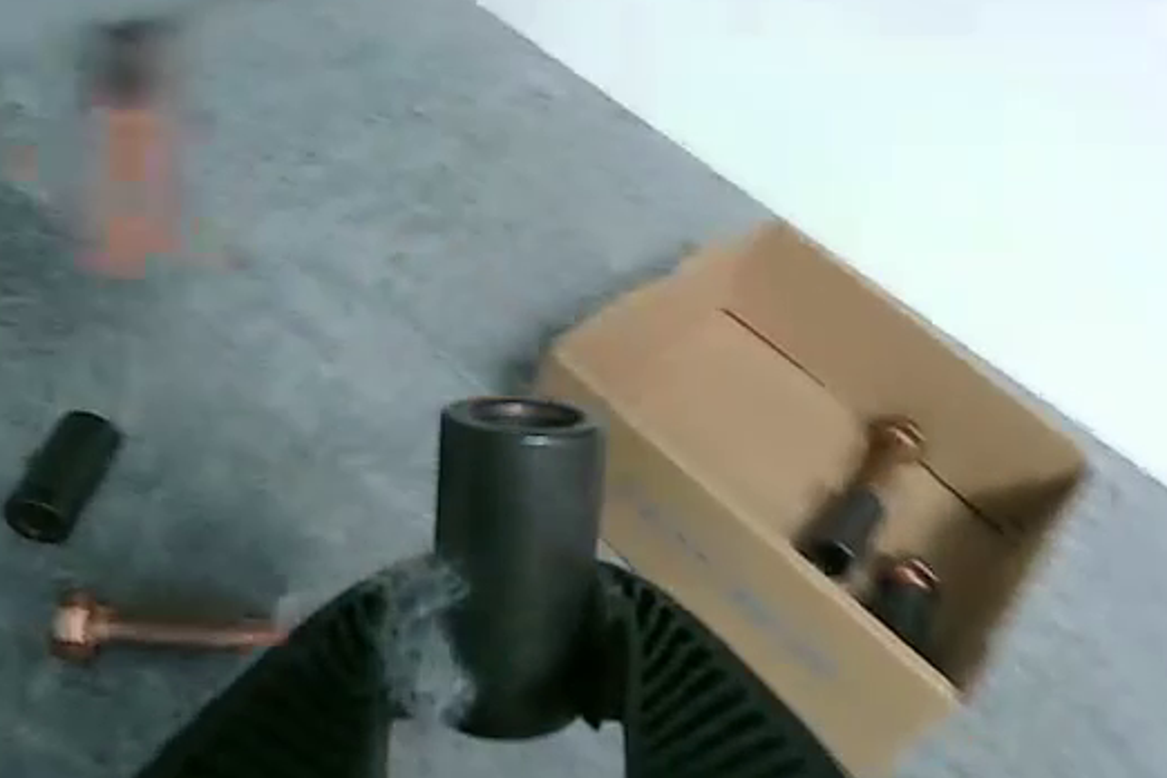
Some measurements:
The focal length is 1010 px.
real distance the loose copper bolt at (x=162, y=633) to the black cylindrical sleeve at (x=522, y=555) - 7.3 in
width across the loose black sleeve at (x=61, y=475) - 0.8 in
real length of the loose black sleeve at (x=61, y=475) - 1.5 in
